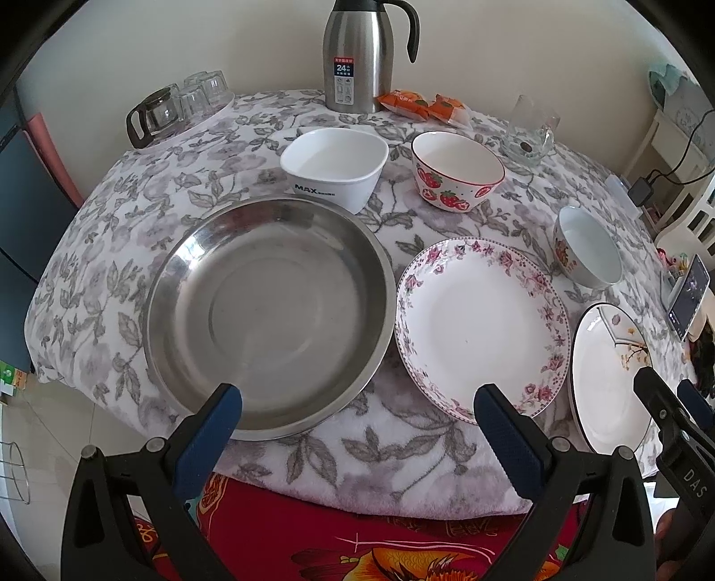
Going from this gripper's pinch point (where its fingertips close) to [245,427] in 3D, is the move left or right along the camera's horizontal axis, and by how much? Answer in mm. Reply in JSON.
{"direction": "left", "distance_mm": 82}

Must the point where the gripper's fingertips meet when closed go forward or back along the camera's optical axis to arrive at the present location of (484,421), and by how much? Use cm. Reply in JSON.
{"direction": "back", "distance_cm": 3.7}

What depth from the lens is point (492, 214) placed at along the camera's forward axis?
1.003 ft

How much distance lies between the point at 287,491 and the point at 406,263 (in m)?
0.24

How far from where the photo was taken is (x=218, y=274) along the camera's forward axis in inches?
10.31

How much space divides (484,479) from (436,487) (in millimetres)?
43

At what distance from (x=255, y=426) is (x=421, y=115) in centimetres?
51.1

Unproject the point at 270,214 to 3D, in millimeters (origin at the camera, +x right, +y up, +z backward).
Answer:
(-92, 99, -272)

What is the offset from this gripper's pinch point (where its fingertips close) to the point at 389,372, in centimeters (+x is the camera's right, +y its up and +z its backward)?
(2.7, -1.9, -9.2)

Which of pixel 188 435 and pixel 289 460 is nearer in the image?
pixel 188 435

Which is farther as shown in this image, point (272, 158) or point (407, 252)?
point (272, 158)

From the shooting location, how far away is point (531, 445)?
0.206 feet

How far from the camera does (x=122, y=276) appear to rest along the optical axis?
26.1cm

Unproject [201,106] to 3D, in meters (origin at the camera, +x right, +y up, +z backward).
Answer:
(-0.332, 0.432, -0.398)

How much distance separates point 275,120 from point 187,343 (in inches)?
16.61

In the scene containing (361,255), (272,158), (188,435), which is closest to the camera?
(188,435)

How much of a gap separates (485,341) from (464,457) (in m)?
0.11

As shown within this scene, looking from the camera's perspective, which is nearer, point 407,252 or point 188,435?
point 188,435

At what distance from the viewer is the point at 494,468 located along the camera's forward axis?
0.18 meters

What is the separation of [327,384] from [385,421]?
0.06m

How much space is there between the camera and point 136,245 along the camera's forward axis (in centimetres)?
28.2

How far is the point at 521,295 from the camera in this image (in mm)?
249

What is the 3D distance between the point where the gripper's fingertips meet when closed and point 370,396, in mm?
92

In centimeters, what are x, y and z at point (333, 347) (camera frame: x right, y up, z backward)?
(-2.0, -3.4, -23.2)

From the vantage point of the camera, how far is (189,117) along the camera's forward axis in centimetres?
39.6

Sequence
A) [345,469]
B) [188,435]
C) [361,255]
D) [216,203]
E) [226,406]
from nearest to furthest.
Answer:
[188,435] < [226,406] < [345,469] < [361,255] < [216,203]

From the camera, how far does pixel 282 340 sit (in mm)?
234
